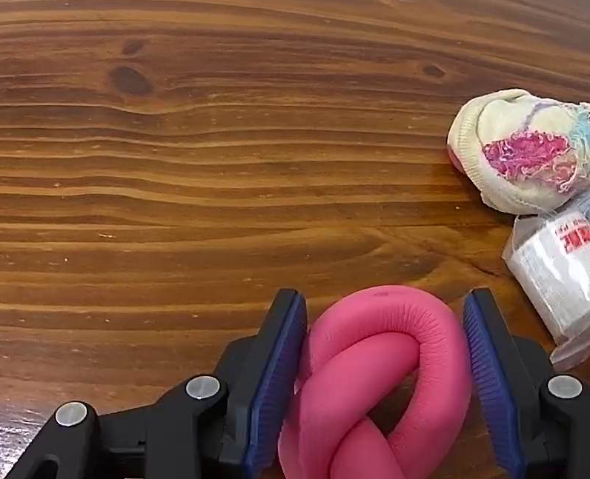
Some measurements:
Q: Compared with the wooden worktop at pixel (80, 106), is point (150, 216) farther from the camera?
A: no
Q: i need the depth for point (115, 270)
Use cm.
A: 15.2 cm
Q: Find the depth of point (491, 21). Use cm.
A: 31.3 cm
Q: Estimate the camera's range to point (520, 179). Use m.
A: 0.162 m
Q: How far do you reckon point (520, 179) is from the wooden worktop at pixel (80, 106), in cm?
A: 19.8 cm
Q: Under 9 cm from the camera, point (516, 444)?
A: yes
